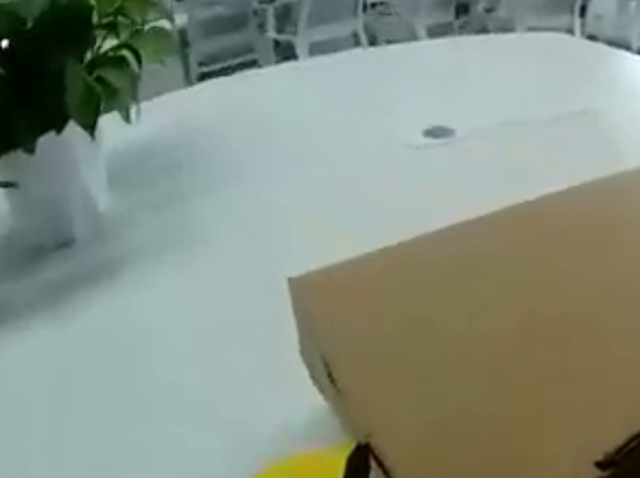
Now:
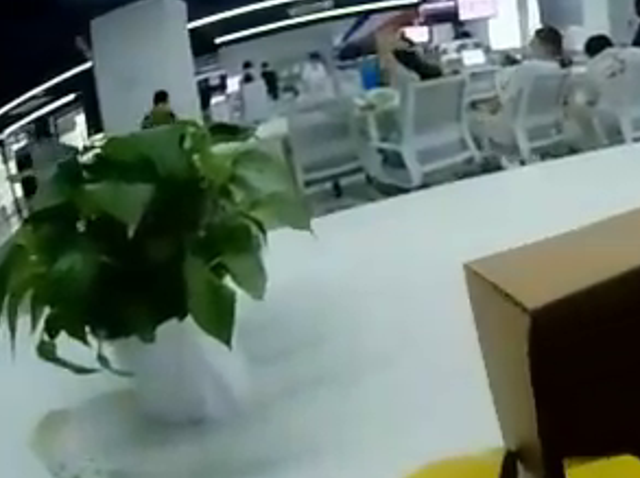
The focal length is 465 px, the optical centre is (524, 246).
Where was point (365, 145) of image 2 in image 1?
[261, 37]
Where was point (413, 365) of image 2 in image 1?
[257, 182]
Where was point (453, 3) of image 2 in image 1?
out of view
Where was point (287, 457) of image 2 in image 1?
[134, 259]
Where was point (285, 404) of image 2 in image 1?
[141, 221]
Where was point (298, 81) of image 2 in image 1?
out of view
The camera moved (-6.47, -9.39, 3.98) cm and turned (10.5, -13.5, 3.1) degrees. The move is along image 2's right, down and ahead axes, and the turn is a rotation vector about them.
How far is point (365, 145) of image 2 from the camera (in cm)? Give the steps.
Same point in image 1: (261, 37)
Lens distortion: too large to triangulate
Depth ~ 286.1 cm
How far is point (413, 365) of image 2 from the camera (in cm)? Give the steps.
Same point in image 1: (257, 182)
Lens distortion: too large to triangulate
Depth ~ 46.0 cm
